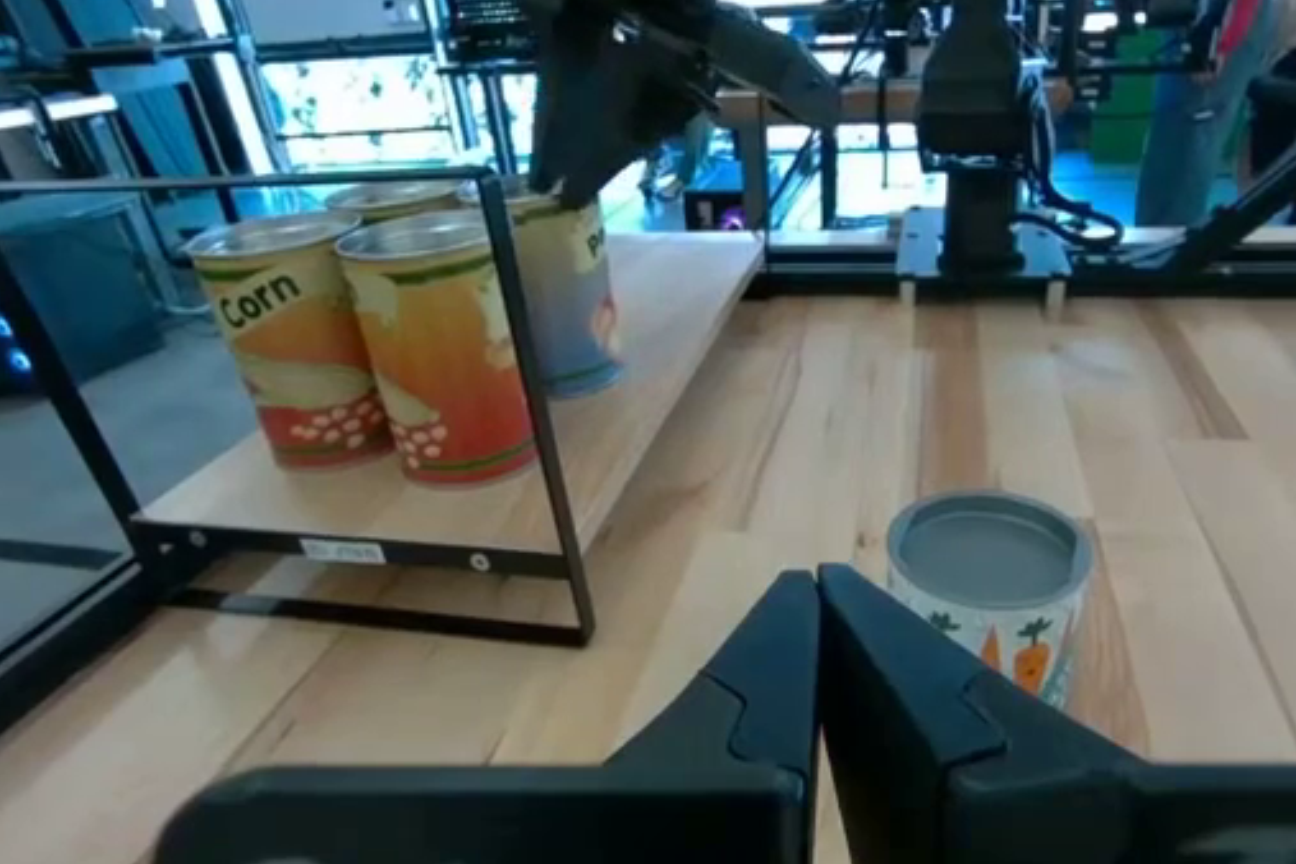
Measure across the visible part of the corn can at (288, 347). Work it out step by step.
Real size ≈ 10.6 cm
Endpoints: (270, 217), (306, 465)
Apparent size = √((306 - 270)² + (465 - 217)²) = 251 px
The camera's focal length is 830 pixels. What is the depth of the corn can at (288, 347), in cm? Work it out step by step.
Depth = focal length · real size / apparent size = 830 · 10.6 / 251 = 35.1 cm
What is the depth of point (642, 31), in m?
0.337
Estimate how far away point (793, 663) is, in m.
0.076
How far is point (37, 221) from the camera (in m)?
2.483
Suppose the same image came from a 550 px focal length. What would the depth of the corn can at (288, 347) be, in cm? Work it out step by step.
Depth = focal length · real size / apparent size = 550 · 10.6 / 251 = 23.2 cm
